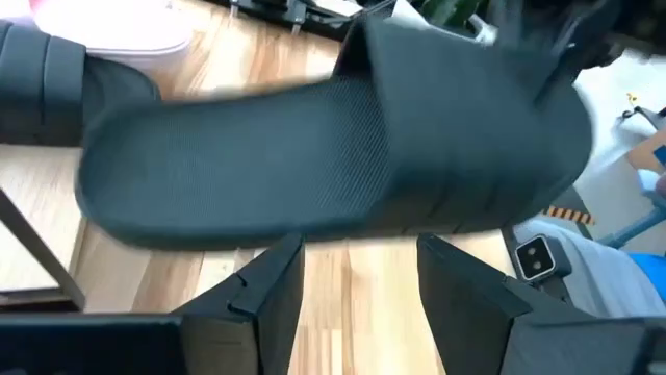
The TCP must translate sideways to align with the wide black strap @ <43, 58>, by 23.5 cm left.
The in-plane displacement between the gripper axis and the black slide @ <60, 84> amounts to 22.1 cm left and 4.4 cm up.
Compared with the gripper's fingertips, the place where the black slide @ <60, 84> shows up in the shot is higher.
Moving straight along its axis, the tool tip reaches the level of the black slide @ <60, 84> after 17.0 cm.
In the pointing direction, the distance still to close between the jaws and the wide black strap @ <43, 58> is 17.8 cm.
